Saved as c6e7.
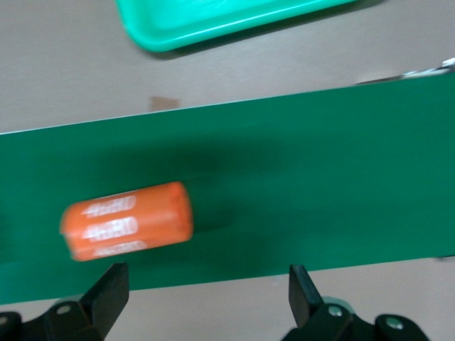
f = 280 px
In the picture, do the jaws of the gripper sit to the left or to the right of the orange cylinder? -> right
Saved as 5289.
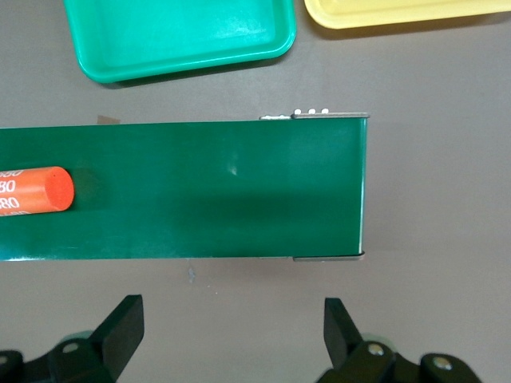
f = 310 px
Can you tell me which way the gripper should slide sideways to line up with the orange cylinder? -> left
